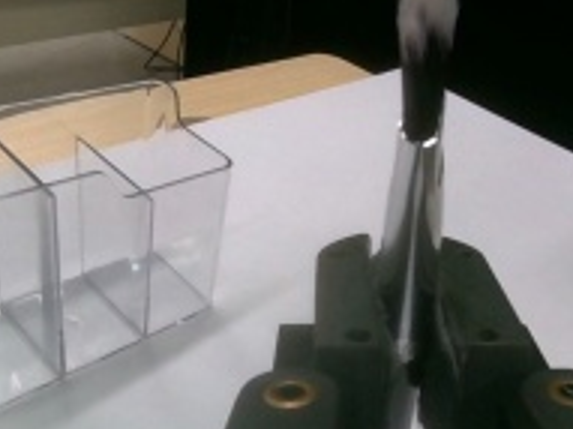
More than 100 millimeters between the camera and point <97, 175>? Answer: yes
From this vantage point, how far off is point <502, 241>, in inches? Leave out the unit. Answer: 17.0
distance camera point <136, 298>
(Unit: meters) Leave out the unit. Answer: 0.286
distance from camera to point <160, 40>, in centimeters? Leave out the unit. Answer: 206.8
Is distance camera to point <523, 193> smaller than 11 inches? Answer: no
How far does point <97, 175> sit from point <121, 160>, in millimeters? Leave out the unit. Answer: 75
